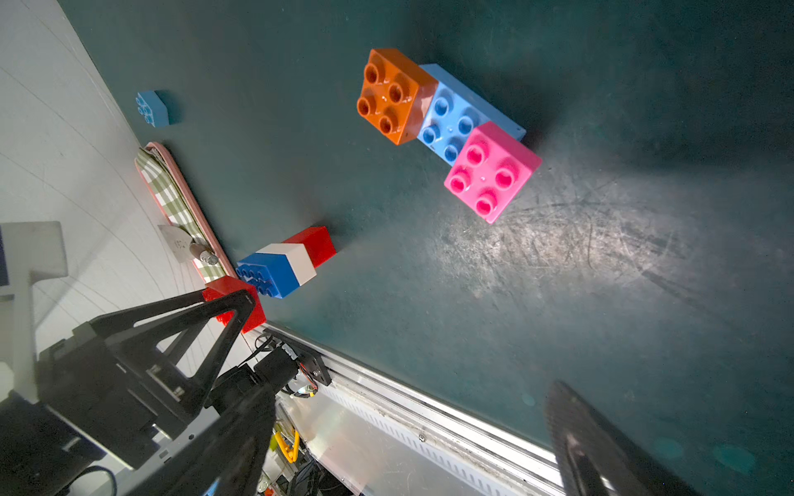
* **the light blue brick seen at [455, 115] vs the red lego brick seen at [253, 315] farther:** the red lego brick
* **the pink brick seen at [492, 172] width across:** 31 mm
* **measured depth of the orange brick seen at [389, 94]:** 137 mm
